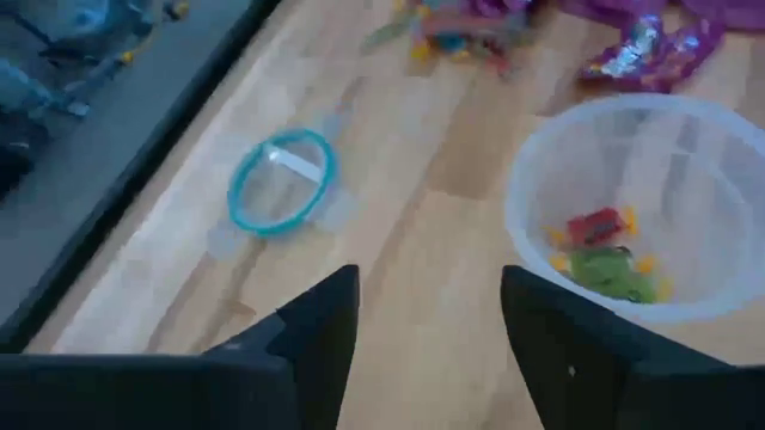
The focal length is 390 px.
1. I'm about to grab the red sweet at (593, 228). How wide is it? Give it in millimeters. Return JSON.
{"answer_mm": 18}
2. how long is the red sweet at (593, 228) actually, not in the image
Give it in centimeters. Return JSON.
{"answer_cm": 3.1}
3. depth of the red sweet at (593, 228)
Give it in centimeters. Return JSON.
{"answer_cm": 22.8}
